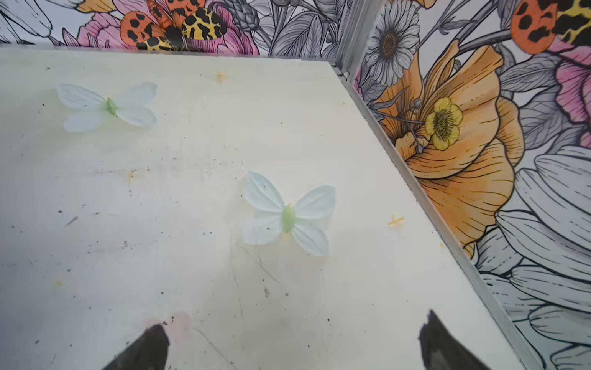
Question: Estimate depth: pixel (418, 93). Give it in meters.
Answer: 0.389m

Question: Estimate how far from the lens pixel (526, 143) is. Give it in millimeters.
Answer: 270mm

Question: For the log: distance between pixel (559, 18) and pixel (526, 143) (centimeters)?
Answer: 10.6cm

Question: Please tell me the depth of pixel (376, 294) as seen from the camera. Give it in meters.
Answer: 0.234m

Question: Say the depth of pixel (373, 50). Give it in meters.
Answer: 0.469m

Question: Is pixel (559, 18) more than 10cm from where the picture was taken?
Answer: yes

